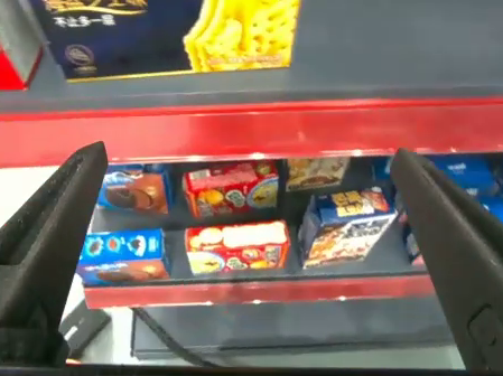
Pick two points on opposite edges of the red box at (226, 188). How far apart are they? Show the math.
Physical size ≈ 14.2 cm
Endpoints: (186, 193), (277, 182)
Size in pixels = √((277 − 186)² + (193 − 182)²) = 92 px
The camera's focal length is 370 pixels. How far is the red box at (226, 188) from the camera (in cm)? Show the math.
Distance from the camera = focal length × physical size / size in pixels = 370 × 14.2 / 92 = 57.1 cm
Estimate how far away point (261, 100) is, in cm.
24.1
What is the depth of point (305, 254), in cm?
56.0
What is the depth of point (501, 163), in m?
0.621
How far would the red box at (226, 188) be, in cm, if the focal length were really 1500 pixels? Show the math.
Distance from the camera = focal length × physical size / size in pixels = 1500 × 14.2 / 92 = 231.5 cm
